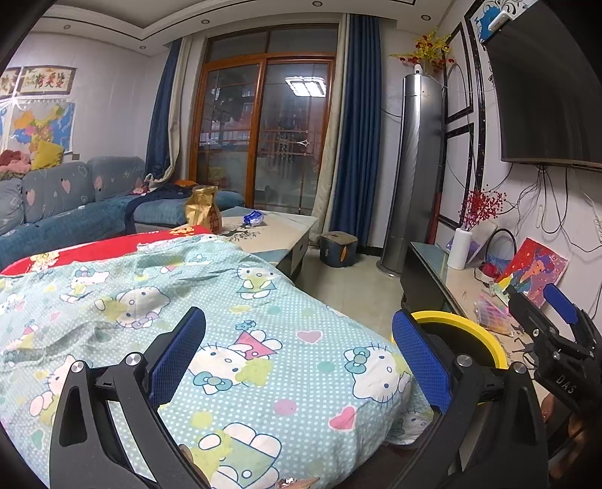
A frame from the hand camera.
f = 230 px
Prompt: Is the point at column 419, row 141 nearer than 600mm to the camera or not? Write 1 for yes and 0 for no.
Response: 0

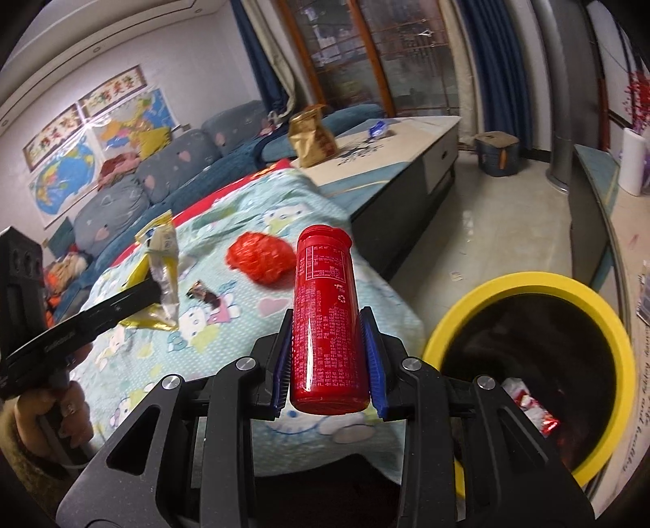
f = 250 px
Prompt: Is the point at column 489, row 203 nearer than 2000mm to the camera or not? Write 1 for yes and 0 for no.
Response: 1

